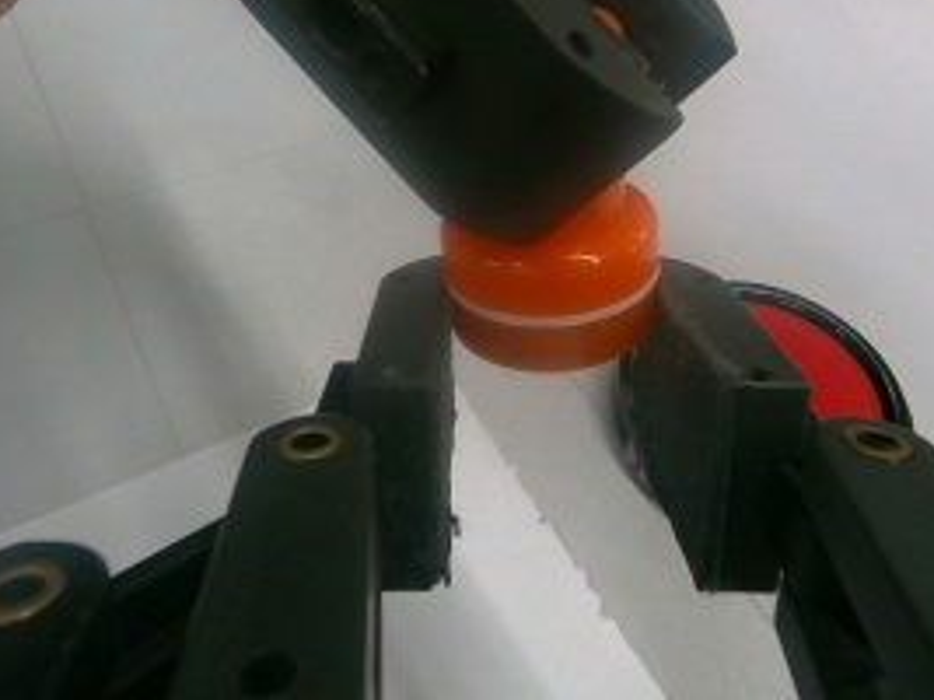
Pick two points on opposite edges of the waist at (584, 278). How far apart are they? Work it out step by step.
True span ≈ 2.2 cm
Edge pixels: (455, 308), (660, 262)
Span in the image = √((660 - 455)² + (308 - 262)²) = 210 px
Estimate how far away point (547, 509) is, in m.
0.168
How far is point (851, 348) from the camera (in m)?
0.188
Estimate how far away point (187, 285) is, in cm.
20.4
